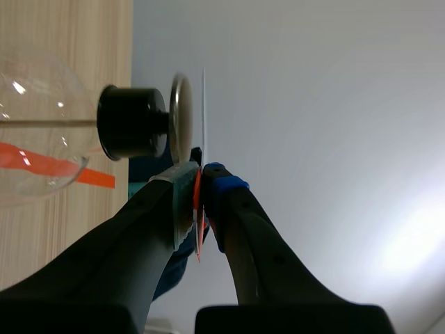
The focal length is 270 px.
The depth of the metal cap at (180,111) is 126 mm.
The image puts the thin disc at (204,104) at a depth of 1000 mm.
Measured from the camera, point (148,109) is 127 mm away.
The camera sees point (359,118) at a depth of 1031 mm.
